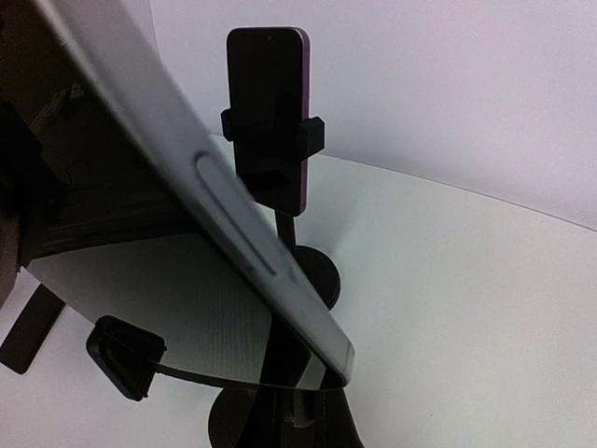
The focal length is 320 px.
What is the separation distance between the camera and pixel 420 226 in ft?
1.432

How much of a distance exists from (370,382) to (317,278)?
0.432ft

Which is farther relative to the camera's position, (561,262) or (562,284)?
(561,262)

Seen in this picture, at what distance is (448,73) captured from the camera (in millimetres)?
428

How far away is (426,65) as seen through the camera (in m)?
0.440

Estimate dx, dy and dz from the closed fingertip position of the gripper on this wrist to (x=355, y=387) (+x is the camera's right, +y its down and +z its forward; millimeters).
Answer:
(60, 100, 177)

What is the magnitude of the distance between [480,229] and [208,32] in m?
0.648

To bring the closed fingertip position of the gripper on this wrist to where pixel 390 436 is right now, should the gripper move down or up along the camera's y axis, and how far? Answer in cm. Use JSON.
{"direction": "down", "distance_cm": 13.2}

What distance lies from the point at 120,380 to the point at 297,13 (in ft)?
1.920

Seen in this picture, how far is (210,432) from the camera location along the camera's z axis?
237 mm

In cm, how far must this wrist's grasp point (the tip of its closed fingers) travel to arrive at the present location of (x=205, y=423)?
21.8

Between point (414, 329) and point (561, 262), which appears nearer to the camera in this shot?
point (414, 329)

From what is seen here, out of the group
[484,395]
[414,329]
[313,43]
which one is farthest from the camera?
[313,43]

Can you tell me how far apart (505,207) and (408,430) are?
0.396 meters

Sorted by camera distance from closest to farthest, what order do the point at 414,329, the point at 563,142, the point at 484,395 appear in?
the point at 484,395, the point at 414,329, the point at 563,142

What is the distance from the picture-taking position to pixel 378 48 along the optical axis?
46.0cm

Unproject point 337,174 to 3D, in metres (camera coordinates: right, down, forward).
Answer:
(0.080, -0.090, 0.560)

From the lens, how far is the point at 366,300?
348 millimetres

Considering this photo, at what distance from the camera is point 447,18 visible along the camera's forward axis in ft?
1.229

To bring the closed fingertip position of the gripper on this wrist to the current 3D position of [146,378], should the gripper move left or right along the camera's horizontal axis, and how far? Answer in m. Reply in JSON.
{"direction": "left", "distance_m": 0.053}

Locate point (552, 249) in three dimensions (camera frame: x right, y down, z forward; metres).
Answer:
(0.390, 0.037, 0.370)

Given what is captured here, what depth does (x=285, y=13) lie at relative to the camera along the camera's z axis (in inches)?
19.47

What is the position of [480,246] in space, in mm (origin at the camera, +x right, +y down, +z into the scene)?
(262, 31, 393)

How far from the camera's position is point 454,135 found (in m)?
0.484

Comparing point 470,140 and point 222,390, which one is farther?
point 470,140

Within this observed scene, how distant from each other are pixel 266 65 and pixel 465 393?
33.0 cm

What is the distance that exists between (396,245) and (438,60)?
30.1 cm
